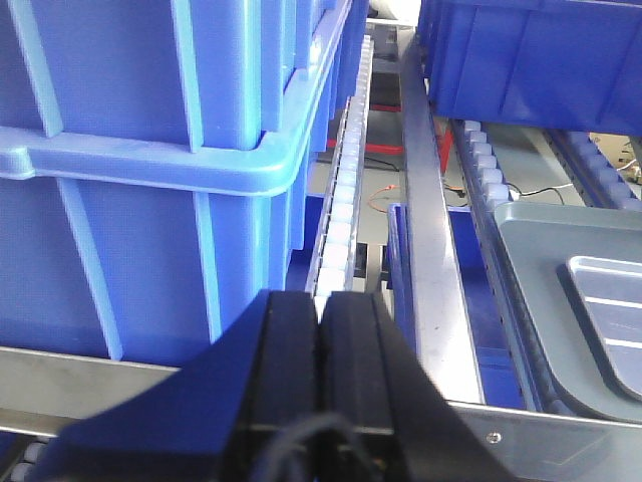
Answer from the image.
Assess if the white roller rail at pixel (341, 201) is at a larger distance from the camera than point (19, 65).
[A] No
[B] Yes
[B]
